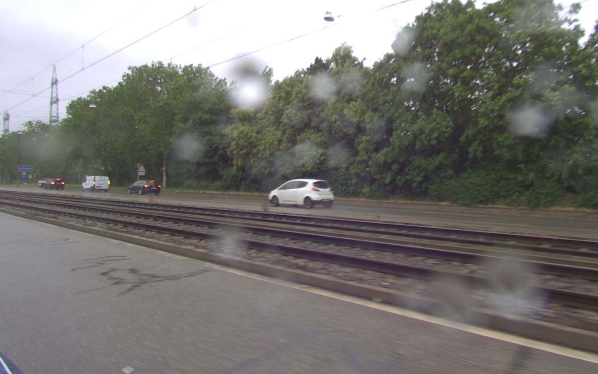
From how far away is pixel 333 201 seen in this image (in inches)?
756

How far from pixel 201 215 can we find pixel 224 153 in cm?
2471

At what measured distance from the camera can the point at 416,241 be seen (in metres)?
9.93

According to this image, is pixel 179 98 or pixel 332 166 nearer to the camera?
pixel 332 166

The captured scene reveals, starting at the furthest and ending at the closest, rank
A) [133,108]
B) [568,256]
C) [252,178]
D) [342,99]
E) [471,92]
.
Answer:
1. [133,108]
2. [252,178]
3. [342,99]
4. [471,92]
5. [568,256]

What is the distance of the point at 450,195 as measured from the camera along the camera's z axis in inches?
895

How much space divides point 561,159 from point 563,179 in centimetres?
138

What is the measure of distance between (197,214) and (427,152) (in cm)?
1366

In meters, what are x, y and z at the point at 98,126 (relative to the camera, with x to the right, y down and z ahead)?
(-31.58, -9.36, 64.27)

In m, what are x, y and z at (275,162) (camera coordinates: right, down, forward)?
(-2.10, -2.18, 36.60)

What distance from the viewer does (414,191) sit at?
24.9 m

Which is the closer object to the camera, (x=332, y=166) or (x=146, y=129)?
(x=332, y=166)

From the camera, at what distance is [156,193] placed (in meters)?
39.4

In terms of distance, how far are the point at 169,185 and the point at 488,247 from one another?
5239 cm

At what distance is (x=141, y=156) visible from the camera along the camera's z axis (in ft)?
184

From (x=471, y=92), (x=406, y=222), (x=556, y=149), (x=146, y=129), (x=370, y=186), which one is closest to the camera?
(x=406, y=222)

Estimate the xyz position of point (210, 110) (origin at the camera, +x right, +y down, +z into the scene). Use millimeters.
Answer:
(-9561, -8147, 43697)

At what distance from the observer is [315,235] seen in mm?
10666

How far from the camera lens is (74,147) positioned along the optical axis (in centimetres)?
7038

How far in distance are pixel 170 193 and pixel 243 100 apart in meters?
14.5

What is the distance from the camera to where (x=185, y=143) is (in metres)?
44.0

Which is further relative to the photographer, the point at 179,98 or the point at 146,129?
the point at 179,98

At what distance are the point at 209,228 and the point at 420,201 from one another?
17.1 metres
